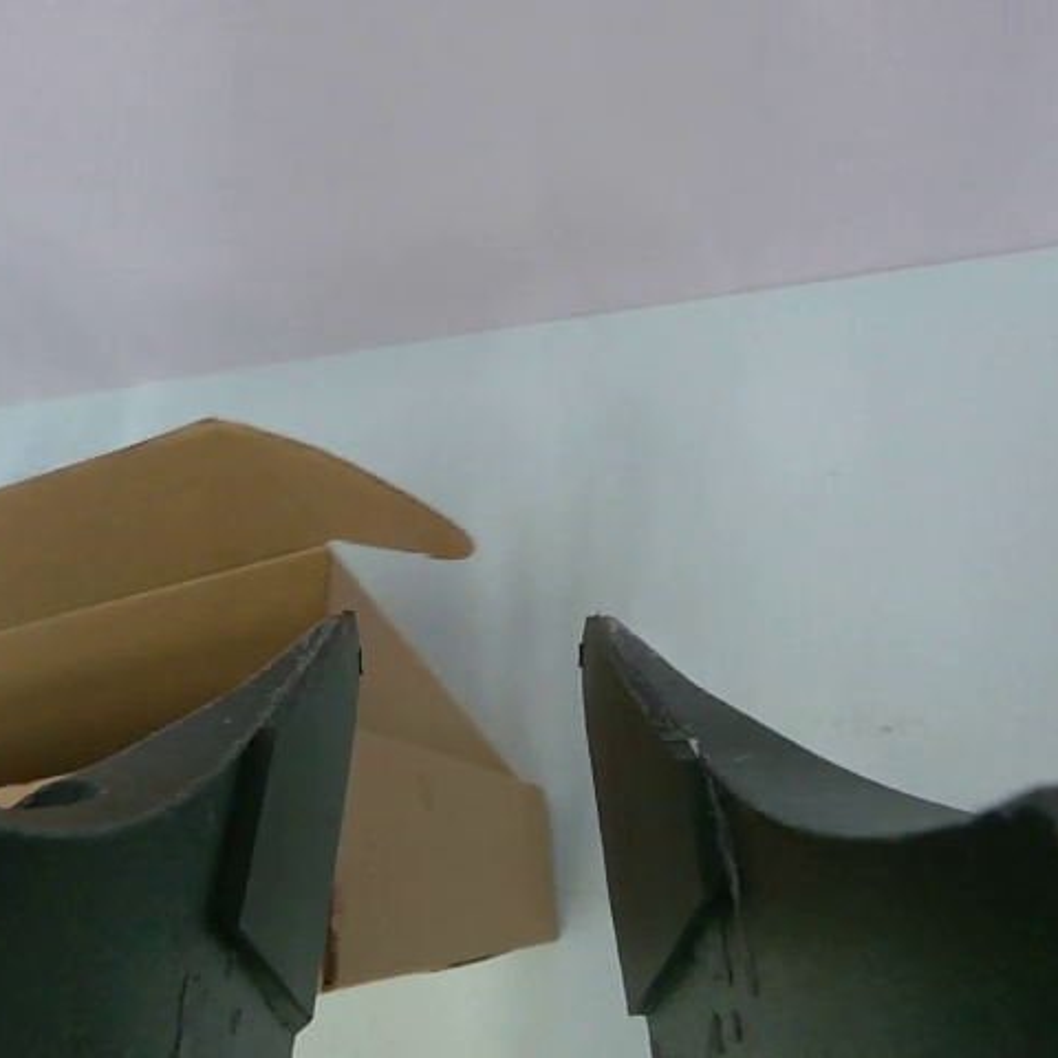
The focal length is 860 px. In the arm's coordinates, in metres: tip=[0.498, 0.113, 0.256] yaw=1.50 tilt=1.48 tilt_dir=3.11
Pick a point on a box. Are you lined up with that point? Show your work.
Box: pixel (3, 638)
Spot straight below the gripper: (708, 886)
Offset right in the picture ≈ -0.187 m
Offset up in the picture ≈ 0.056 m
Picture right, in the arm's axes = (cos(yaw), sin(yaw)) = (cos(1.50), sin(1.50)) = (0.071, 0.997)
Picture up, in the arm's axes = (-sin(yaw), cos(yaw)) = (-0.997, 0.071)
Move = offset right × picture right + offset up × picture up = -0.187 × (0.071, 0.997) + 0.056 × (-0.997, 0.071) = (-0.069, -0.182) m
Goal = tip + move = (0.498, 0.113) + (-0.069, -0.182) = (0.429, -0.069) m
Distance to move = √((-0.069)² + (-0.182)²) = 0.195 m
Lined up (within 0.02 m)? 0.195 ≥ 0.02, so no
